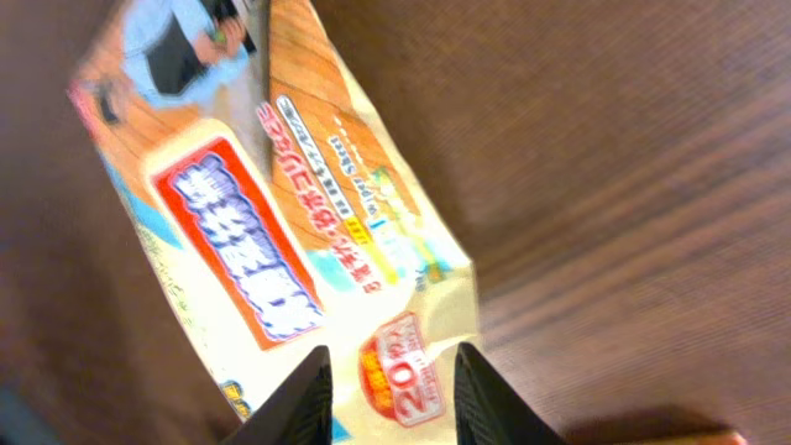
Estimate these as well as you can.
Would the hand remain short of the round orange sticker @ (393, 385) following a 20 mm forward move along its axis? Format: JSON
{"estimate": true}
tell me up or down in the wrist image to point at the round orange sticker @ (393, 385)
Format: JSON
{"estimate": "down"}
